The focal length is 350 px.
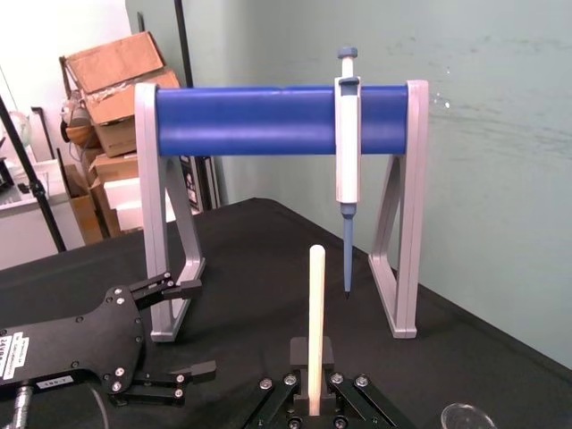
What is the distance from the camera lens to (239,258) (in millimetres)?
571

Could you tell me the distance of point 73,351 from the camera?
0.817ft

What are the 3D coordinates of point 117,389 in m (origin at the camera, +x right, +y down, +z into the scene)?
(-0.117, 0.115, 0.238)

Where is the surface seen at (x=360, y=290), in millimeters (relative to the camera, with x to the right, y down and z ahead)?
(99, 98, 491)

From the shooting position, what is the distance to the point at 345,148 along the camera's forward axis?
1.108 ft

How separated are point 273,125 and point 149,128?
0.125m

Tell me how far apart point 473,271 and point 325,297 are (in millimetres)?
415

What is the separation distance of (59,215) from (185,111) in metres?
0.892

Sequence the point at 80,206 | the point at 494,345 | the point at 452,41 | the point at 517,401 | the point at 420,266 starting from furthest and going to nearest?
the point at 80,206
the point at 420,266
the point at 452,41
the point at 494,345
the point at 517,401

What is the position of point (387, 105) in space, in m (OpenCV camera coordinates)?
(0.099, -0.116, 0.354)

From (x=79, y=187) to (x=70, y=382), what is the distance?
7.180 ft

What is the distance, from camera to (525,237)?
624 millimetres

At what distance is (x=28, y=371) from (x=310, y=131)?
0.302 meters

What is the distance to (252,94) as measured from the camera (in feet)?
1.165

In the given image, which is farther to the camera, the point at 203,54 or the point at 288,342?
the point at 203,54

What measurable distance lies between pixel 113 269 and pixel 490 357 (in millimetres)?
524

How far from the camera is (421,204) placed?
0.370 metres

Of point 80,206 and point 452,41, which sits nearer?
point 452,41

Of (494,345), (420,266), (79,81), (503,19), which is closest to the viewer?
(494,345)

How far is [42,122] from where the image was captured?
2.096m

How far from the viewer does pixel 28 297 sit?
0.493m

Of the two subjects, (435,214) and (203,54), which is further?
(203,54)

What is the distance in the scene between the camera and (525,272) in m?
0.641
